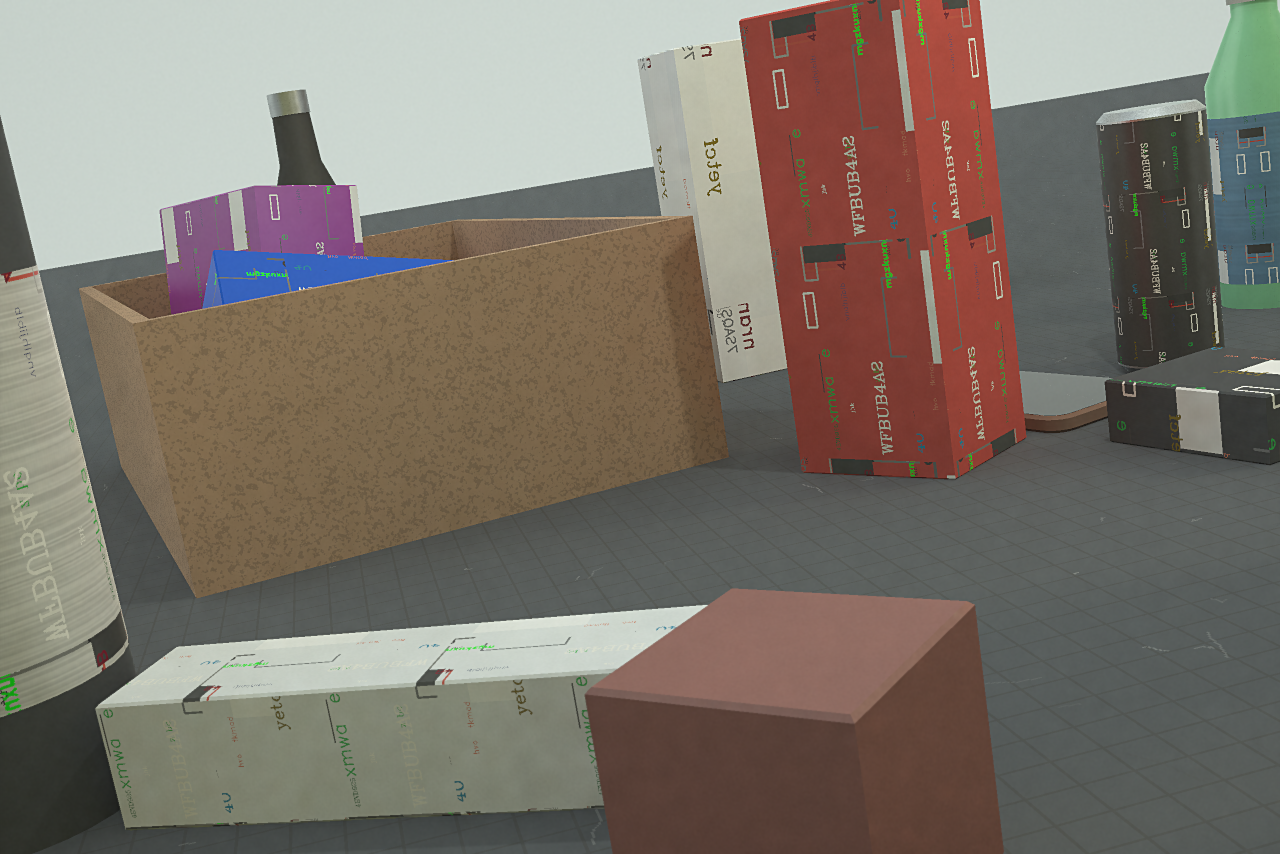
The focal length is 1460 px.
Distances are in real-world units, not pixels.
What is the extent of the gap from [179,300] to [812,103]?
446mm

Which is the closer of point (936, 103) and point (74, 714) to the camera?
point (74, 714)

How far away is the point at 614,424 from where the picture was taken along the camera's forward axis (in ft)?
2.276

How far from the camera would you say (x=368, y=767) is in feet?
1.253

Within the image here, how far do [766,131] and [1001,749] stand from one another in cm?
33.9

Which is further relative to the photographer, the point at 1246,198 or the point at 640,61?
the point at 640,61

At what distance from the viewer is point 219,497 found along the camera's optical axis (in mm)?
623

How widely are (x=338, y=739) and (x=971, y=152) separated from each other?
38.1cm

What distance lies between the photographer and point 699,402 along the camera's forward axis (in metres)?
0.711

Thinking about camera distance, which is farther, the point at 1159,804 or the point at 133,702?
the point at 133,702

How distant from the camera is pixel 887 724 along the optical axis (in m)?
0.270

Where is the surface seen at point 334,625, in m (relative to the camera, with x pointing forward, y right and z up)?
(0.556, -0.117, -0.076)

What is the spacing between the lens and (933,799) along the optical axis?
28.7cm

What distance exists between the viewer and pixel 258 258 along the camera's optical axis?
72.1cm

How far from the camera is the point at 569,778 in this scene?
0.370 meters

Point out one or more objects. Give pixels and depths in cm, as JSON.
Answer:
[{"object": "can", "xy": [1160, 232], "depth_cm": 72.6}]

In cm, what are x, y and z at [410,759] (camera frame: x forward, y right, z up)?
(37.9, -6.0, -8.6)

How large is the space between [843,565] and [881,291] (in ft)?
0.460
